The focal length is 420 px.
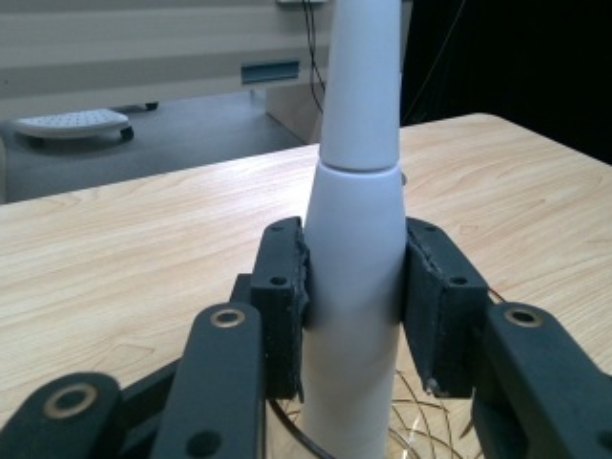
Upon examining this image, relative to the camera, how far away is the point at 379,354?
100 mm

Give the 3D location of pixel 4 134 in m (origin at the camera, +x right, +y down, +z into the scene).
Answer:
(-1.234, -0.388, 1.689)

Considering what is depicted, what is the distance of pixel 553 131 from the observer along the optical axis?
1.095 meters

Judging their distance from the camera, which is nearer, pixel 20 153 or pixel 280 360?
pixel 280 360

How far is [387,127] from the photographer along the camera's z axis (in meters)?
0.085

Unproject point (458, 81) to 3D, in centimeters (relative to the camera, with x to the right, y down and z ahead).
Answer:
(47.1, -45.8, 128.0)

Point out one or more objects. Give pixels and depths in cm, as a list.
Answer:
- white electric toothbrush handle (352, 287): 9.2 cm

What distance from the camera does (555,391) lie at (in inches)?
2.12

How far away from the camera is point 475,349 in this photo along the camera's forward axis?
0.250 feet

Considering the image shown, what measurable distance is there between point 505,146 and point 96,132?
62.71 inches

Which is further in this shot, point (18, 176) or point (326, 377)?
point (18, 176)

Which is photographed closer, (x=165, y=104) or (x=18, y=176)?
(x=18, y=176)

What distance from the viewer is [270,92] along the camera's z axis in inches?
78.21

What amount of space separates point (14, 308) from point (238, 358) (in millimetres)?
241

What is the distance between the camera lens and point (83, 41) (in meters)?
1.084

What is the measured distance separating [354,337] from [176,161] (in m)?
1.602

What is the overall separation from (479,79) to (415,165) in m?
1.012

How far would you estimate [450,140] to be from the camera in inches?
18.57
